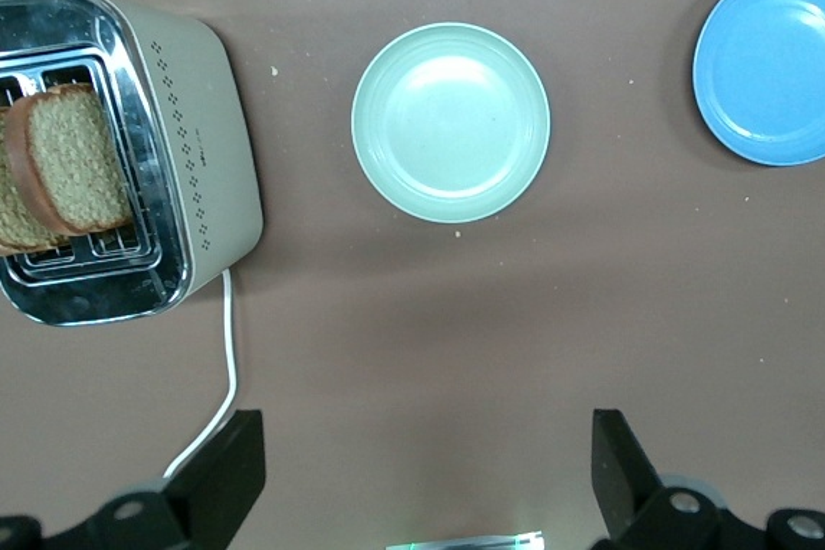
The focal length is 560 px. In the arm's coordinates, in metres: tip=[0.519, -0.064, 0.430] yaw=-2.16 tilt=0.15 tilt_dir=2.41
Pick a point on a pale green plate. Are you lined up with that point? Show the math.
Pale green plate: at (449, 121)
Spot straight below the gripper: (463, 173)
Offset right in the image ≈ -0.012 m
Offset up in the image ≈ 0.054 m
Image right, in the arm's axes = (cos(yaw), sin(yaw)) = (cos(-2.16), sin(-2.16)) = (-0.556, -0.831)
Image up, in the arm's axes = (-sin(yaw), cos(yaw)) = (0.831, -0.556)
Move = offset right * image right + offset up * image up = -0.012 * (-0.556, -0.831) + 0.054 * (0.831, -0.556) = (0.052, -0.020) m
Goal = tip + move = (0.519, -0.064) + (0.052, -0.020) = (0.571, -0.084) m
Length of the move = sqrt(0.052^2 + (-0.020)^2) = 0.056 m
Lined up (within 0.02 m)? 0.056 >= 0.02, so no
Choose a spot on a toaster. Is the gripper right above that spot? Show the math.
Toaster: at (203, 147)
Spot straight below the gripper: (463, 173)
Offset right in the image ≈ -0.215 m
Offset up in the image ≈ 0.046 m
Image right, in the arm's axes = (cos(yaw), sin(yaw)) = (cos(-2.16), sin(-2.16)) = (-0.556, -0.831)
Image up, in the arm's axes = (-sin(yaw), cos(yaw)) = (0.831, -0.556)
Move = offset right * image right + offset up * image up = -0.215 * (-0.556, -0.831) + 0.046 * (0.831, -0.556) = (0.158, 0.153) m
Goal = tip + move = (0.519, -0.064) + (0.158, 0.153) = (0.677, 0.089) m
Length of the move = sqrt(0.158^2 + 0.153^2) = 0.220 m
Lined up (within 0.02 m)? 0.220 >= 0.02, so no
